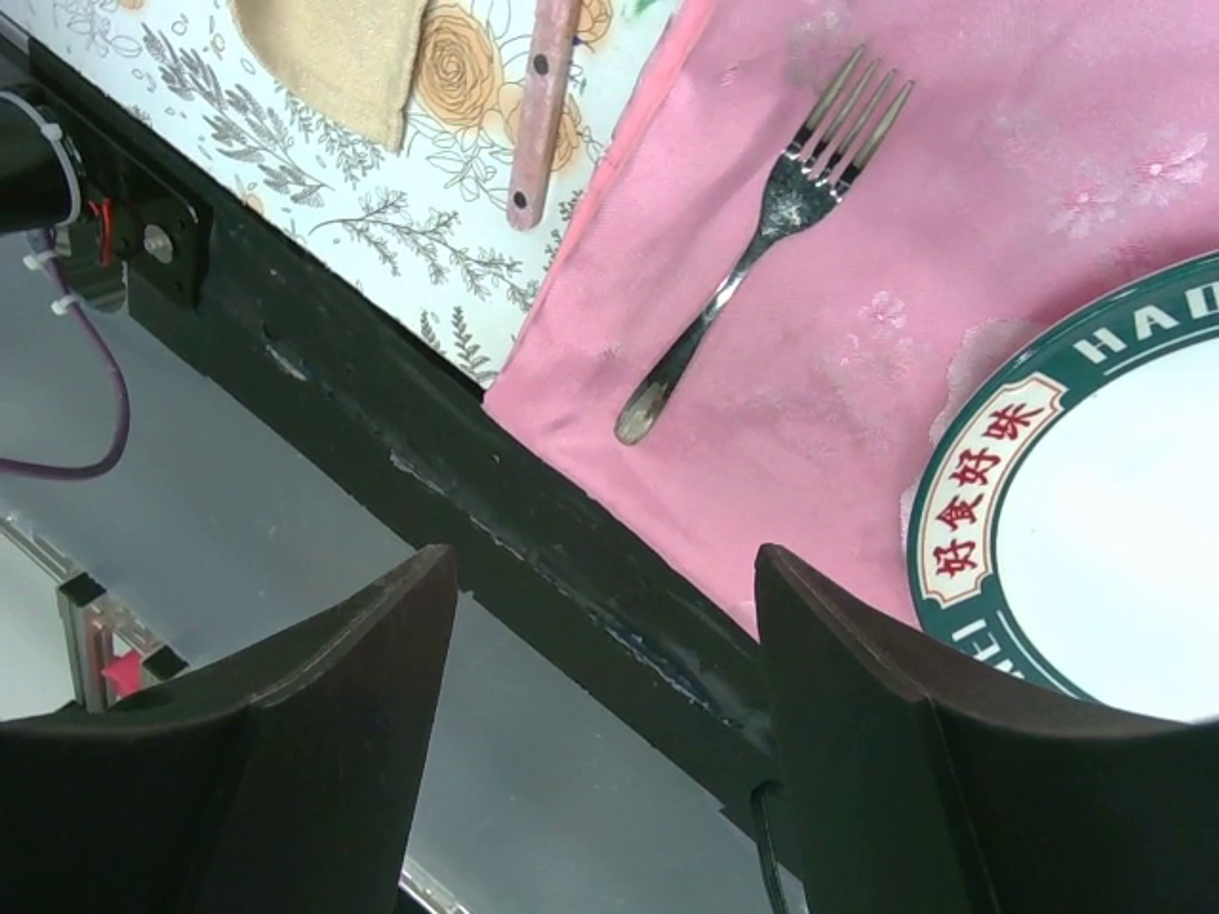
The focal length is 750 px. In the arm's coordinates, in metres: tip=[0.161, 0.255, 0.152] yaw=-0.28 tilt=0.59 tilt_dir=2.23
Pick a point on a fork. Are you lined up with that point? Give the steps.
Fork: at (762, 238)
Spot straight below the gripper: (797, 342)
Error right in the picture ≈ -0.015 m
Error up in the picture ≈ 0.033 m
Picture right, in the arm's axes = (cos(yaw), sin(yaw)) = (cos(-0.28), sin(-0.28)) = (0.961, -0.276)
Picture up, in the arm's axes = (-sin(yaw), cos(yaw)) = (0.276, 0.961)
Move = error right × picture right + error up × picture up = -0.015 × (0.961, -0.276) + 0.033 × (0.276, 0.961) = (-0.005, 0.036) m
Target = tip + move = (0.161, 0.255) + (-0.005, 0.036) = (0.156, 0.291) m
Length of the move = √((-0.005)² + 0.036²) = 0.036 m
Lined up (within 0.02 m)? 0.036 ≥ 0.02, so no
